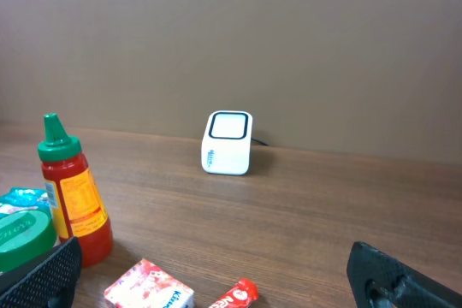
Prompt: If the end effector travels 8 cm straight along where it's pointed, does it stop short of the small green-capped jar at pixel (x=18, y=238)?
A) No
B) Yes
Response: B

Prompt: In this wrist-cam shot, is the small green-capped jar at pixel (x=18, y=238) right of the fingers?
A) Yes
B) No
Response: B

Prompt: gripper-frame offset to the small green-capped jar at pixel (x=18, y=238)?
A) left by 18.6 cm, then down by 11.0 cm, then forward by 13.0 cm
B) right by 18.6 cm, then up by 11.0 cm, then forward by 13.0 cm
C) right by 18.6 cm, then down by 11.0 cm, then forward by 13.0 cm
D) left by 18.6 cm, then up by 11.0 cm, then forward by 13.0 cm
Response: A

